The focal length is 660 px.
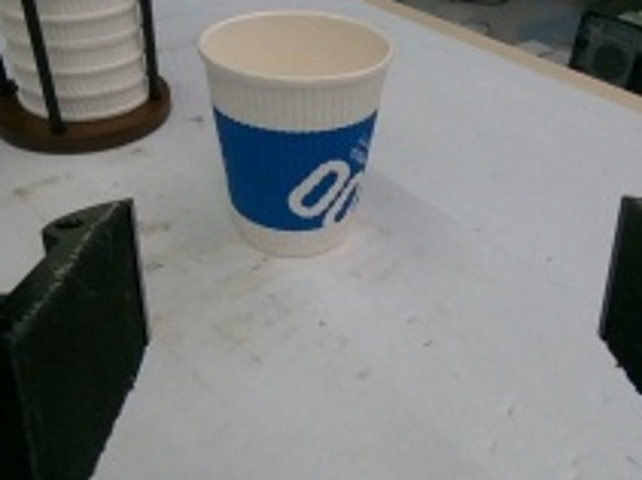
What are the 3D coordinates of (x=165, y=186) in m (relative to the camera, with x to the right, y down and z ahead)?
(-0.083, -0.028, 0.355)

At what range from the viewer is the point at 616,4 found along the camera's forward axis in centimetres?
163.7

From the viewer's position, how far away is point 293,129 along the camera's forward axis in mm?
264

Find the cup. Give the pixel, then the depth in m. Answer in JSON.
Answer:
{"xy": [296, 135], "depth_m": 0.266}

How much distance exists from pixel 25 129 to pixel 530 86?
0.338 m

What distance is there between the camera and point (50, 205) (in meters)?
0.337

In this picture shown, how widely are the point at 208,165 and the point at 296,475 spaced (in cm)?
20.6

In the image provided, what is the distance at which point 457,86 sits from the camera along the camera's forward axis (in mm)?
476

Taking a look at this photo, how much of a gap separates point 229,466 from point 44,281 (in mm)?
155

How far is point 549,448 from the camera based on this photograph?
0.752ft

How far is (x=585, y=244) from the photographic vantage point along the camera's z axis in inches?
12.96

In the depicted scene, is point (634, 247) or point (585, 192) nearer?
point (634, 247)

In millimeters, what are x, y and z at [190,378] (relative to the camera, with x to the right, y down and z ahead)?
(-50, 53, 249)

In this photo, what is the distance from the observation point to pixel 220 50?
0.952 ft

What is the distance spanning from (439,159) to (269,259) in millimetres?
138

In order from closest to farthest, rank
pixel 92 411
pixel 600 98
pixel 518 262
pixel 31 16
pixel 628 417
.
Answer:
pixel 92 411
pixel 628 417
pixel 518 262
pixel 31 16
pixel 600 98

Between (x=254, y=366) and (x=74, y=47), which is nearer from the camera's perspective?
(x=254, y=366)

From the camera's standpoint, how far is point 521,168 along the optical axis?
38.7 centimetres
